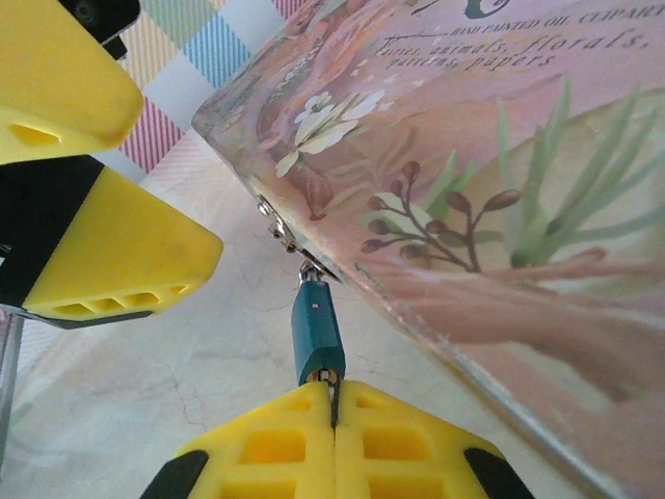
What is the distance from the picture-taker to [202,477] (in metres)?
0.057

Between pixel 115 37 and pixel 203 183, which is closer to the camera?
pixel 115 37

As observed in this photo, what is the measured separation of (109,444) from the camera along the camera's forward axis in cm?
23.4

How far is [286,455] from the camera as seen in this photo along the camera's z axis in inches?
2.82

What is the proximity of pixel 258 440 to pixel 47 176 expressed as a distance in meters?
0.132

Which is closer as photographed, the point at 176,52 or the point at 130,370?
the point at 130,370

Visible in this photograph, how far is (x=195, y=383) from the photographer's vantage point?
21.8cm

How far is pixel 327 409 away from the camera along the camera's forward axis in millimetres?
77

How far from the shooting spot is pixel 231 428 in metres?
0.070

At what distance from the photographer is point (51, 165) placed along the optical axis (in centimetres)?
14.8

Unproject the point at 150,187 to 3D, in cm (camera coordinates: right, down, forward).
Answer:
(-23.2, -8.3, 53.1)

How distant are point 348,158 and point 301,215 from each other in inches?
0.65

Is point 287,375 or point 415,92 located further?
point 287,375

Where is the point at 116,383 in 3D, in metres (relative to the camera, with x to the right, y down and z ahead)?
(-0.141, 0.089, 0.272)

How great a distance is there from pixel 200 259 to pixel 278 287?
0.311 feet

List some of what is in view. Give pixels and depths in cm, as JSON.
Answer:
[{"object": "padlock", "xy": [317, 331], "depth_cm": 10.0}]

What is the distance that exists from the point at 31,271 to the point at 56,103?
0.291 feet

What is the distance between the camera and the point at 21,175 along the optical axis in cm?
14.3
